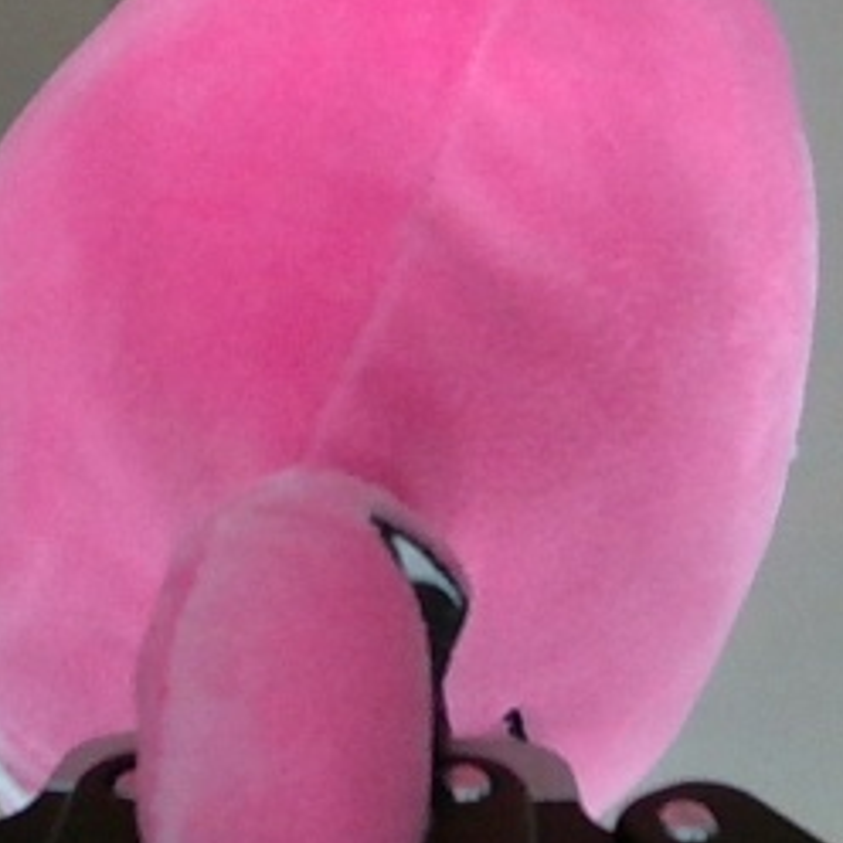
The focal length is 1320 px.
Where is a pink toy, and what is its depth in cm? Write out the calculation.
Pixel: (402, 215)
Edge pixels: (62, 69), (672, 735)
Apparent span = √((672 − 62)² + (735 − 69)²) = 903 px
Actual span ≈ 12.9 cm
Distance = focal length × actual span / apparent span = 1320 × 12.9 / 903 = 18.9 cm
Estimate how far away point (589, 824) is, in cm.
12.0
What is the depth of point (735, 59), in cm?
19.6
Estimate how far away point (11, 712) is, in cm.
16.8
